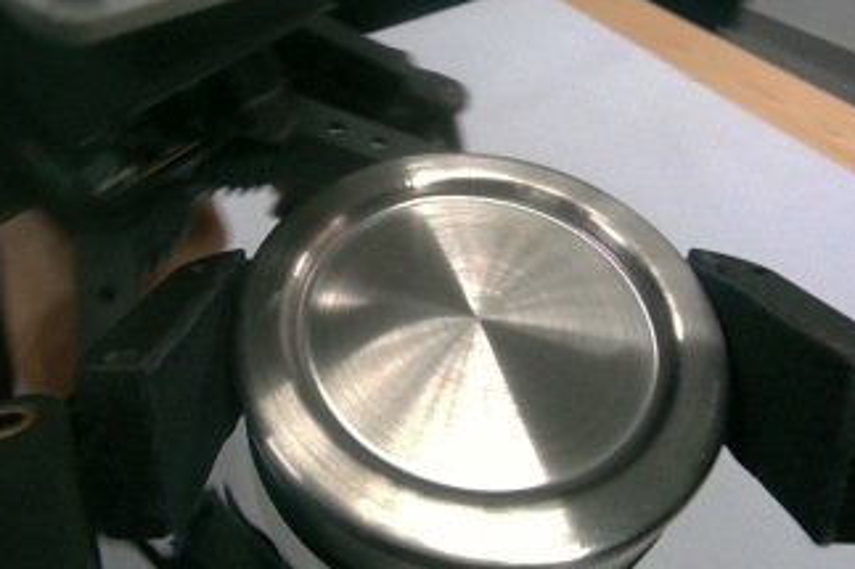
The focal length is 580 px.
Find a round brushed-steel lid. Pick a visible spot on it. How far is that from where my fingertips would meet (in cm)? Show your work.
Where the fingertips would meet: pixel (457, 284), depth ≈ 11.2 cm
Round brushed-steel lid: pixel (480, 374), depth ≈ 7.7 cm
Ahead = object depth − fingertip depth = 7.7 − 11.2 = -3.5 cm
Right of the fingertips ≈ 0.0 cm
Down from the fingertips ≈ 1.0 cm
Distance = √(ahead² + right² + down²) = √((-3.5)² + 0.0² + 1.0²) = 3.6 cm
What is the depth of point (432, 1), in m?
0.600
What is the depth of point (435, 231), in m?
0.087
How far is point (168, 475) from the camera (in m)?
0.065
